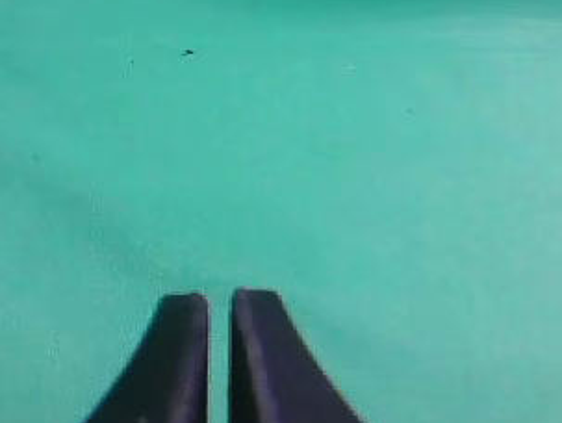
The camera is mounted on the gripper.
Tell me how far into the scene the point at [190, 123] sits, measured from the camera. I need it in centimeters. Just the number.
33.7
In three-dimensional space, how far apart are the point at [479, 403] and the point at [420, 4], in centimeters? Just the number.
19.9
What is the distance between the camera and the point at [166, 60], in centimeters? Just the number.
36.4
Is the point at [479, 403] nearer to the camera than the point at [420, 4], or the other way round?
point at [479, 403]
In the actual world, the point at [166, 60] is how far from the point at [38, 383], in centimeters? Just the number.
15.2
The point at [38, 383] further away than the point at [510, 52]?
Nope.
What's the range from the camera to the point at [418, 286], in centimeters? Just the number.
28.0
